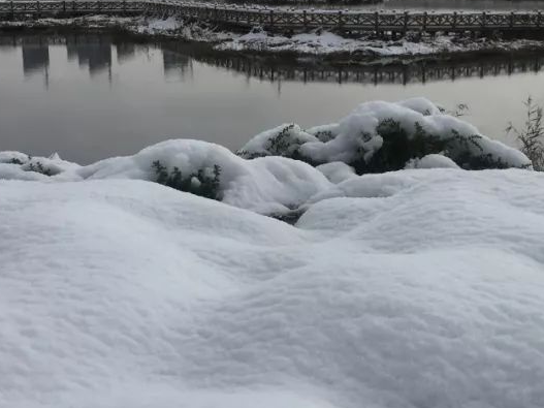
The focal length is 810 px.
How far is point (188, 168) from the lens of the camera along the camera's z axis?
27.1 feet

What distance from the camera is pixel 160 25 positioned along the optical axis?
38167mm

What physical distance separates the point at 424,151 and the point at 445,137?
12.5 inches

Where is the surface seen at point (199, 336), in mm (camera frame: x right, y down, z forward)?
(-375, 693, 4334)

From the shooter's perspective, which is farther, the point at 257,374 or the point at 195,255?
the point at 195,255

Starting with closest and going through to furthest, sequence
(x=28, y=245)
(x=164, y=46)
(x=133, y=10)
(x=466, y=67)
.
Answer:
(x=28, y=245)
(x=466, y=67)
(x=164, y=46)
(x=133, y=10)

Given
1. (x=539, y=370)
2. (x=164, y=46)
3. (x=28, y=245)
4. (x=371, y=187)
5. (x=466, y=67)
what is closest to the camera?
(x=539, y=370)

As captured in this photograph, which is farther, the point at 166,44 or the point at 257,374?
the point at 166,44

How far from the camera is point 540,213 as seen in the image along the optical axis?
5.83 m

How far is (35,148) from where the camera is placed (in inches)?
596

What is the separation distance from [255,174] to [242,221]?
2.18m

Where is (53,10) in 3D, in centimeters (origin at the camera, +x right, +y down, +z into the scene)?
(-1142, -1014, 4362)

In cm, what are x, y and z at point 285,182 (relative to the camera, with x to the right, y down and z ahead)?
(15, -23, 865)

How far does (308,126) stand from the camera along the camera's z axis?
17017mm

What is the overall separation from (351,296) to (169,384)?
106cm

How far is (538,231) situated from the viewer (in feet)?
17.3

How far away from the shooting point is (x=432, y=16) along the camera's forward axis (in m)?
35.3

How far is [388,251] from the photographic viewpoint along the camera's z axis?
539cm

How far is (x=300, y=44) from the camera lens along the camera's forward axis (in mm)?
31283

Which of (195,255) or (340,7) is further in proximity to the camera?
(340,7)

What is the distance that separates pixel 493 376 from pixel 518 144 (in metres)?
11.6

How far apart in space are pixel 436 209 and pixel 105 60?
24.1 metres

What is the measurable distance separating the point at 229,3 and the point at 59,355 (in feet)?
147
